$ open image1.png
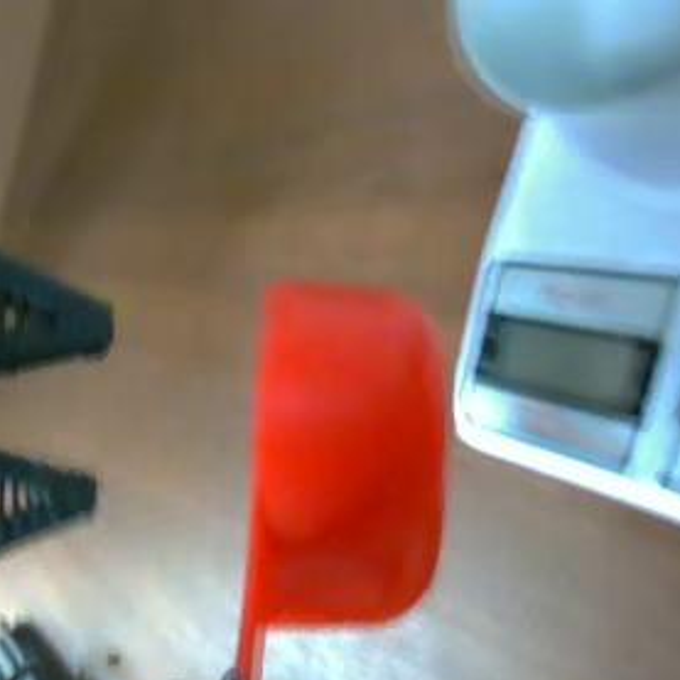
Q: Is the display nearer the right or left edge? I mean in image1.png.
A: right
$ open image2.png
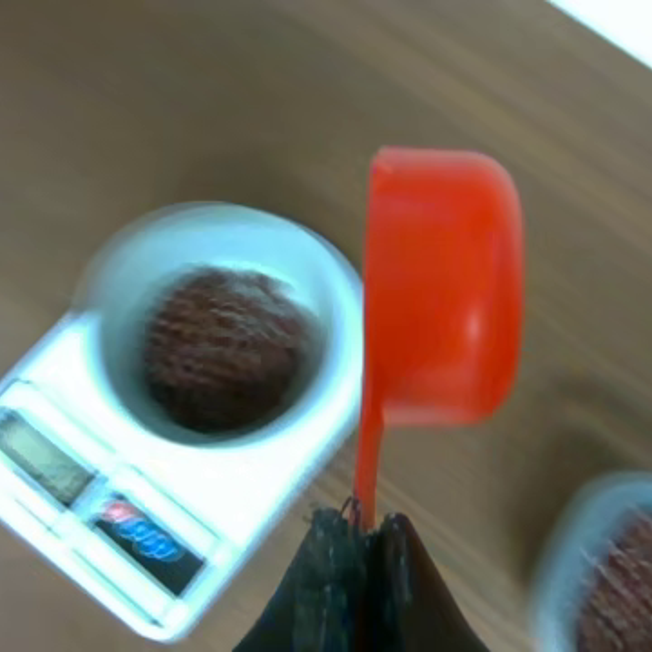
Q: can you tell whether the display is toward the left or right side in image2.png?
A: left
